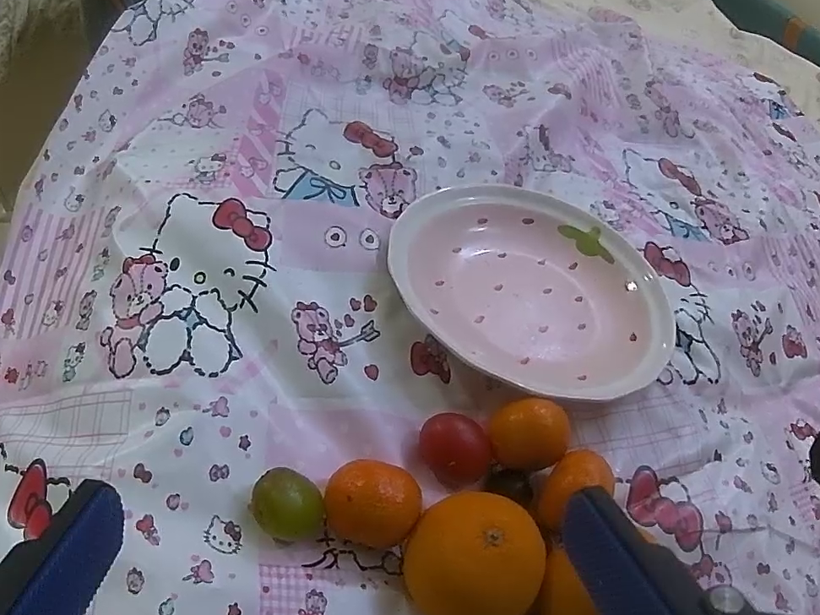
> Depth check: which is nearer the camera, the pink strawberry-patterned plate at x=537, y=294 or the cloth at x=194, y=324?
cloth
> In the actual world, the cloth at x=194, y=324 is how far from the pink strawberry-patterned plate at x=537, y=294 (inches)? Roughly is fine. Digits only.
9
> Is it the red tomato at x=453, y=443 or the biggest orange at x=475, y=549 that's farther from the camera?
red tomato
